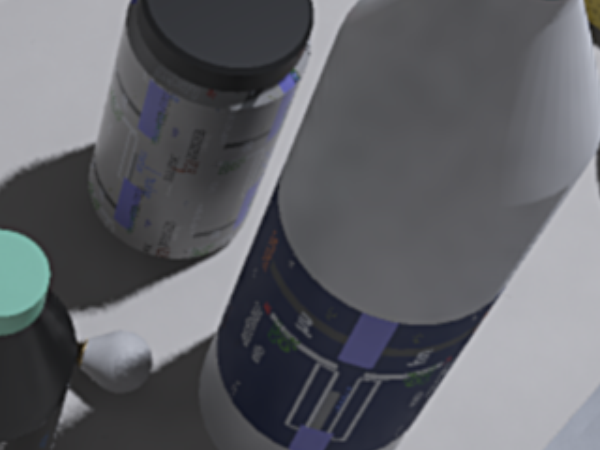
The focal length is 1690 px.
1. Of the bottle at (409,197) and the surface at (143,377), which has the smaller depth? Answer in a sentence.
Of the bottle at (409,197) and the surface at (143,377), nearest the camera position is the bottle at (409,197).
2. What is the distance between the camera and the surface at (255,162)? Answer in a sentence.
The surface at (255,162) sits 0.677m from the camera.
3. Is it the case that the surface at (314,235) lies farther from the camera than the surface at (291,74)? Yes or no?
no
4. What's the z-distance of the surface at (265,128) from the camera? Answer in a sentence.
The surface at (265,128) is at a depth of 0.654m.
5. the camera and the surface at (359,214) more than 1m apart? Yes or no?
no
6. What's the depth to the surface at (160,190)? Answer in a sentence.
The surface at (160,190) appears at a camera distance of 0.681m.
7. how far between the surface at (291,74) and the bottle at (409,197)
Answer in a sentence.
The bottle at (409,197) lies at a distance from the surface at (291,74) of about 0.153m.
